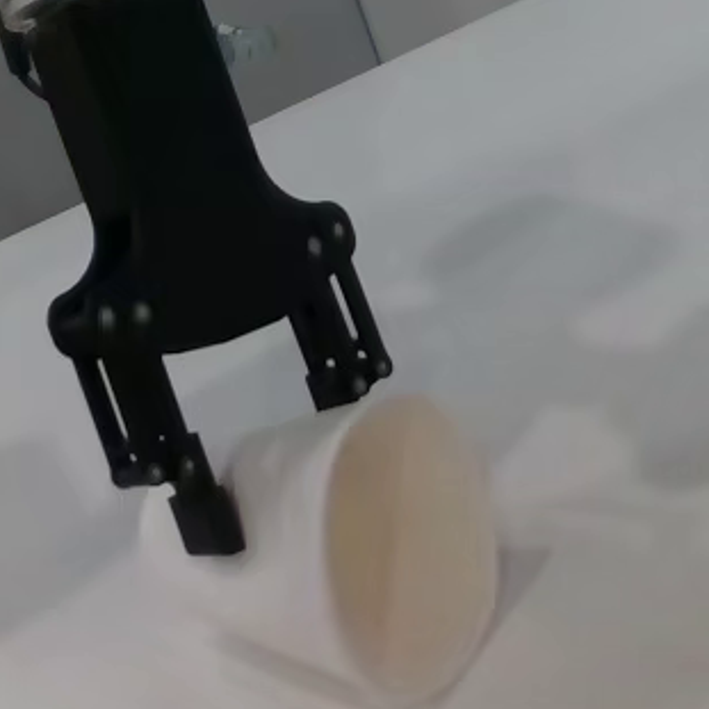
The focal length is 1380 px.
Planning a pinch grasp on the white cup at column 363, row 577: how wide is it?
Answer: Around 82 mm, I'd say.
